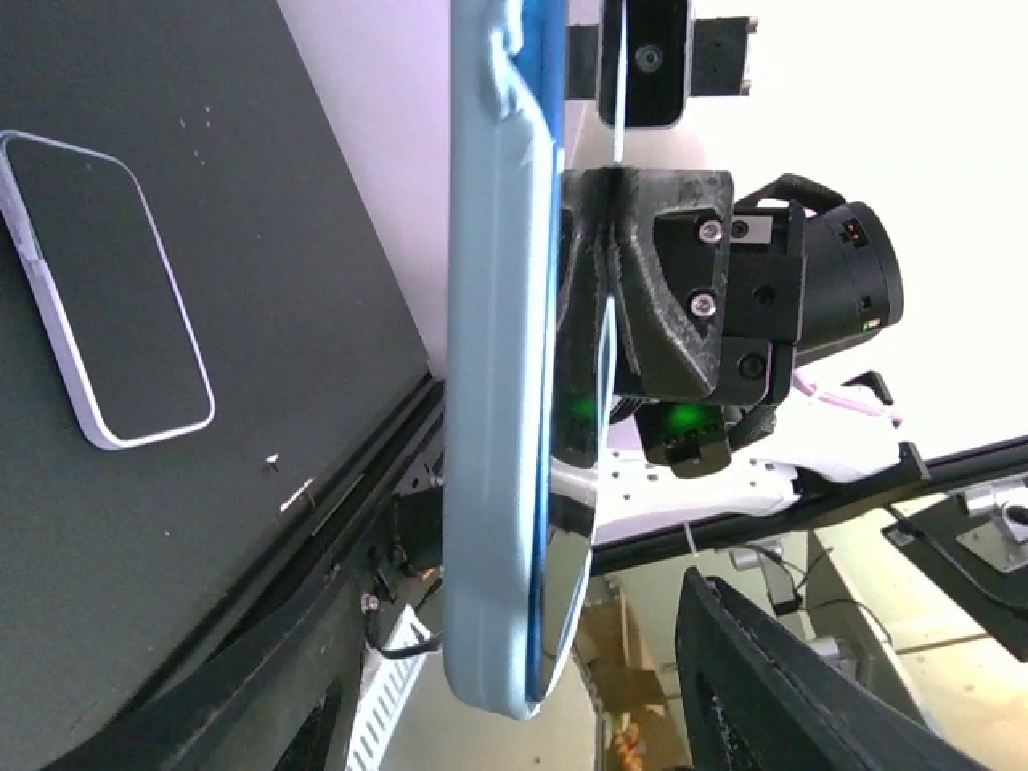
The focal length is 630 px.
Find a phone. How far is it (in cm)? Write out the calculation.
Location: (73, 201)
Opposite edges: (49, 138), (160, 441)
Apparent size = √((160 − 49)² + (441 − 138)²) = 323 px
Real size ≈ 15.2 cm
Depth = focal length × real size / apparent size = 630 × 15.2 / 323 = 29.6 cm
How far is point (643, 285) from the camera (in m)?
0.14
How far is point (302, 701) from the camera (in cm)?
7.2
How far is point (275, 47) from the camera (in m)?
0.58
